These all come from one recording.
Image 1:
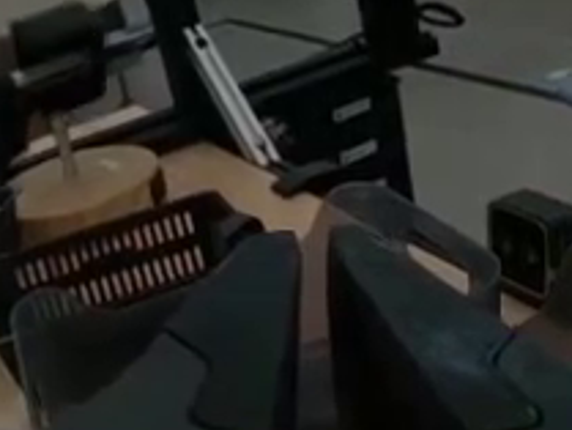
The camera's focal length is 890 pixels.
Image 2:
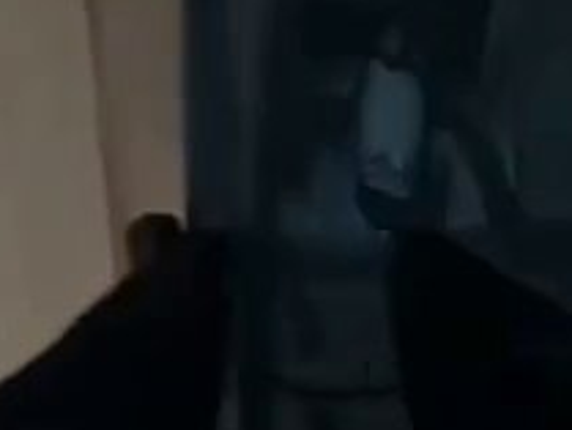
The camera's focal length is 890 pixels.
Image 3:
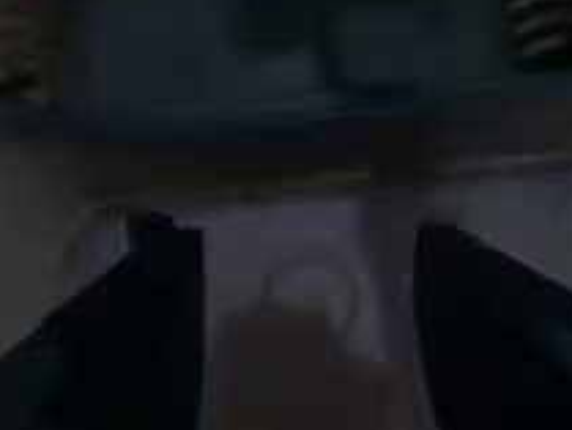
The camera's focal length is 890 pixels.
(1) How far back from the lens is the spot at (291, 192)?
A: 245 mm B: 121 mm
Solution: A
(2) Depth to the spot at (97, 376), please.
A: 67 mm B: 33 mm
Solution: A
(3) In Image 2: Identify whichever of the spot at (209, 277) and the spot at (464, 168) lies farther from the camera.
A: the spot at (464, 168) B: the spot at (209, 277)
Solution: A
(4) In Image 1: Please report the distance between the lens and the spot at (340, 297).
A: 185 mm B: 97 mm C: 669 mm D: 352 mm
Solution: B
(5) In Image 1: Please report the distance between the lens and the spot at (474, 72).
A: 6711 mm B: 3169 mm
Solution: B
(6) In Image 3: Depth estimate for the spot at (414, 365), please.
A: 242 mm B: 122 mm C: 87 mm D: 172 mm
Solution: A
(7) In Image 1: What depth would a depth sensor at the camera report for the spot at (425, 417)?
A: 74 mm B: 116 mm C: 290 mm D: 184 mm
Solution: A
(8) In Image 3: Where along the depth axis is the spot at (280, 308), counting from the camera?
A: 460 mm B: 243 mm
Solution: B
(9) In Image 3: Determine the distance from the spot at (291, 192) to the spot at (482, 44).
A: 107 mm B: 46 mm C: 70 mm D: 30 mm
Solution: C
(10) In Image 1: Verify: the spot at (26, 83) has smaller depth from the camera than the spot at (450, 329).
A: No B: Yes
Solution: A
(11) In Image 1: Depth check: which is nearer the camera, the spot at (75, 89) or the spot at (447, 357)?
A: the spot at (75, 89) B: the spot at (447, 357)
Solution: B
